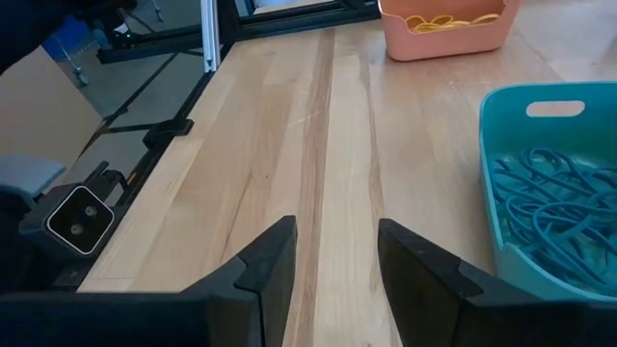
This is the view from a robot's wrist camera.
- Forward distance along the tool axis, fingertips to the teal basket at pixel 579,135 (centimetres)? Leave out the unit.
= 11.4
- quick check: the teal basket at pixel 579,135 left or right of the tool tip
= right
